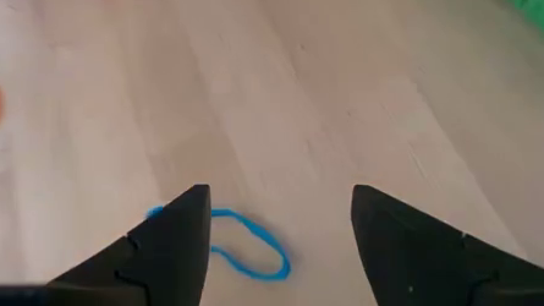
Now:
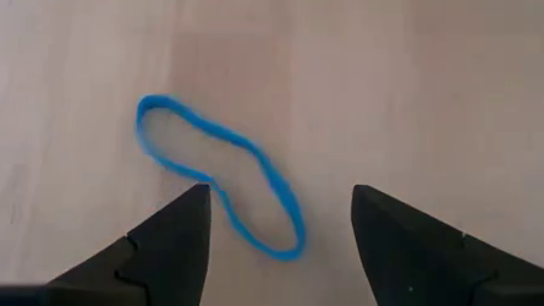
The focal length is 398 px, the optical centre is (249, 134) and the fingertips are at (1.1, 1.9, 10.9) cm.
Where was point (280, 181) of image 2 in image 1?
[257, 227]
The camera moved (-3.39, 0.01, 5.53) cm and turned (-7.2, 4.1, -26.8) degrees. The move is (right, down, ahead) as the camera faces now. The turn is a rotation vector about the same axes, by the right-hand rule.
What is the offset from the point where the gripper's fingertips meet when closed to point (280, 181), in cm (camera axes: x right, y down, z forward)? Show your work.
In image 1: (257, 227)
Lens distortion: small
With the camera's turn undone = (257, 227) rotated by (7.2, -4.1, 26.8) degrees = (199, 165)
Shift in x = 199 − 280 = -81 px
Pixels from centre = 199 − 249 = -50 px
Depth = (focal length × move right − pixels from centre × move ahead) ÷ shift = (398 × (-3.39) − (-50) × 5.53) ÷ (-81) = (-1349.22 − (-276.5)) ÷ (-81) = -1072.72 ÷ (-81) = 13.2 cm
Right of the camera = (x − centre x) × depth ÷ focal length = (280 − 249) × 13.2 ÷ 398 = 1.0 cm
Down from the camera = (y − centre y) × depth ÷ focal length = (181 − 134) × 13.2 ÷ 398 = 1.6 cm
From the fingertips = (right, down, depth) − fingertips = (1.0, 1.6, 13.2) − (1.1, 1.9, 10.9) = (-0.1, -0.3, 2.3) cm
Is that point where the fingertips would close? no
